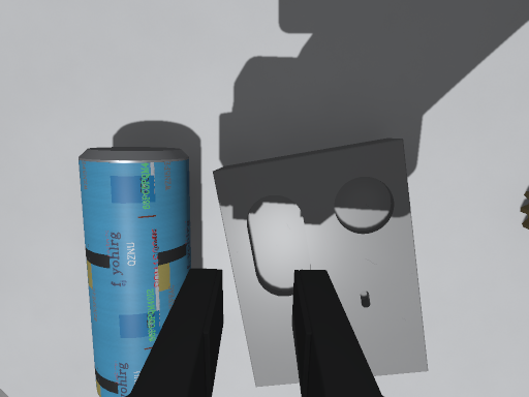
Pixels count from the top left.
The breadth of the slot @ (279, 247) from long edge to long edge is 3 centimetres.
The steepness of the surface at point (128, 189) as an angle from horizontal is 17 degrees.
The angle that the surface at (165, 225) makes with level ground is 52 degrees.
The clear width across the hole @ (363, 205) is 3 centimetres.
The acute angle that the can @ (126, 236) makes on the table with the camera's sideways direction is 89 degrees.
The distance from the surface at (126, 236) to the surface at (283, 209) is 8 centimetres.
